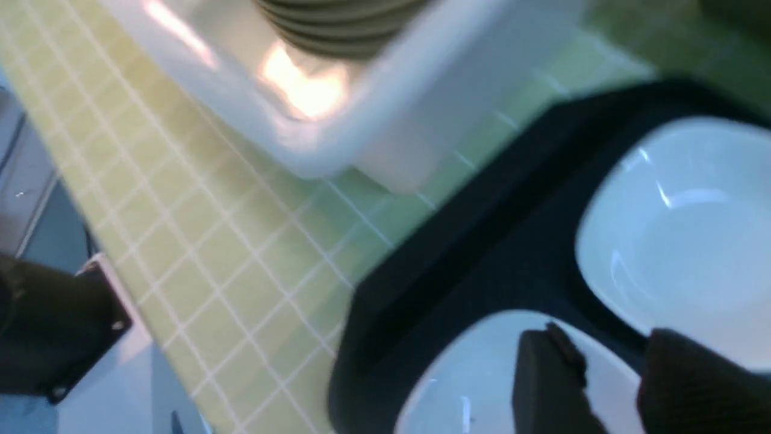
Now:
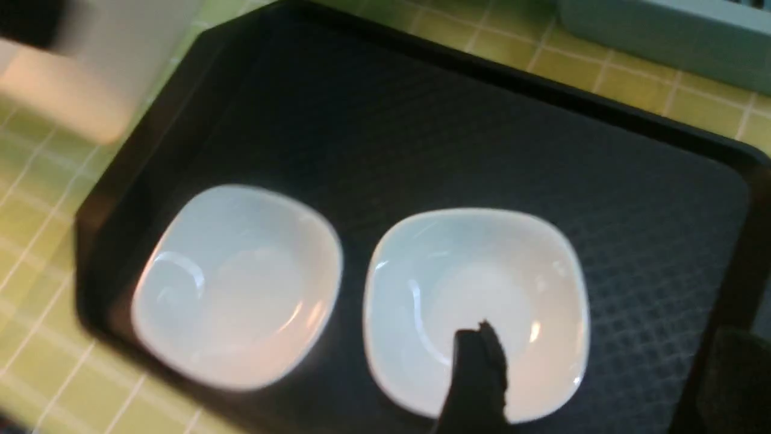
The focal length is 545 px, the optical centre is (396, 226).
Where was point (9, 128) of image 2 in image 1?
hidden
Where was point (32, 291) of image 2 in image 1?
[290, 339]
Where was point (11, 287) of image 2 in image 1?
[272, 326]
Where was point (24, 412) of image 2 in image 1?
out of view
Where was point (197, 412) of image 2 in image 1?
out of view
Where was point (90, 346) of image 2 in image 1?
[334, 428]
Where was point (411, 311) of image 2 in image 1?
out of view
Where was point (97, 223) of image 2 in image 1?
[373, 307]
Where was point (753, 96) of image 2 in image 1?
out of view
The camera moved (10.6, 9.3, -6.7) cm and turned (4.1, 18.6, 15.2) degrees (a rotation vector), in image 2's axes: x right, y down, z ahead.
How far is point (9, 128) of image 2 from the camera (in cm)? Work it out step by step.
Same point in image 1: hidden, so can't triangulate
Depth by eye ≈ 47.0 cm
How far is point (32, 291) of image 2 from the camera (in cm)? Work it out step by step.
Same point in image 1: (290, 339)
Lens distortion: small
Without the rotation = (290, 339) rotated by (-4.1, -18.6, -15.2) degrees = (130, 449)
Disparity in y = 449 − 291 = 158 px
Pixels from centre = 449 − 226 = 223 px
Depth = (focal length × move down − pixels from centre × move ahead) ÷ disparity = (545 × 9.3 − 223 × (-6.7)) ÷ 158 = (5068.5 − (-1494.1)) ÷ 158 = 6562.6 ÷ 158 = 41.5 cm
